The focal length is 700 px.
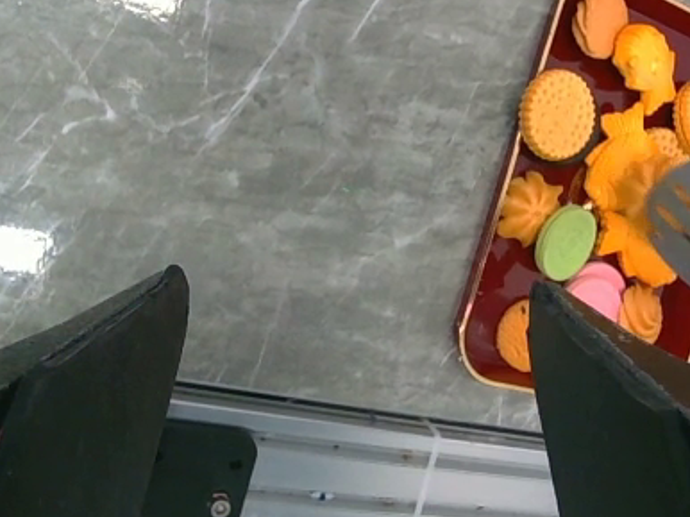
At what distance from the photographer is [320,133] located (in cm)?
35.6

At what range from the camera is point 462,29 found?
368 mm

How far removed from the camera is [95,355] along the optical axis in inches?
4.18

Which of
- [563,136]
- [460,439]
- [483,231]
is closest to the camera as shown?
[563,136]

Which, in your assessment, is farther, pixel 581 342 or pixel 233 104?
pixel 233 104

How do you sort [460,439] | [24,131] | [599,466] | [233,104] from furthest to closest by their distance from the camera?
[460,439] > [233,104] > [24,131] > [599,466]

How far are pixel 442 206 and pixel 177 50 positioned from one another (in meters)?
0.160

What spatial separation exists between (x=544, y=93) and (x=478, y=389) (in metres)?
0.175

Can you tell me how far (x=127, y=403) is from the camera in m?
0.120

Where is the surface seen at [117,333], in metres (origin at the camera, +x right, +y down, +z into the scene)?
(-0.036, 0.012, 0.114)

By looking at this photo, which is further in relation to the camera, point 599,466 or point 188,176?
point 188,176

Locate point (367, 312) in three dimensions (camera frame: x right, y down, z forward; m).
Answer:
(0.012, 0.029, 0.384)

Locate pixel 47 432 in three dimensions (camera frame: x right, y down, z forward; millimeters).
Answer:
(-38, 22, 92)

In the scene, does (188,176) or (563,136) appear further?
(563,136)

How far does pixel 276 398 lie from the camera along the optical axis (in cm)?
37.8

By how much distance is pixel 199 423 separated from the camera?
366mm

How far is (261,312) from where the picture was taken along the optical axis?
1.201ft

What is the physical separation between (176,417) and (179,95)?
0.524 ft

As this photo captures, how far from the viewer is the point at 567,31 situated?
382 millimetres

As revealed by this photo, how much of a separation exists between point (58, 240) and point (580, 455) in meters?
0.280

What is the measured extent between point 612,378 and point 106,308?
8.2 cm

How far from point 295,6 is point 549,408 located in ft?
0.876

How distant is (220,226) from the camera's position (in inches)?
13.81
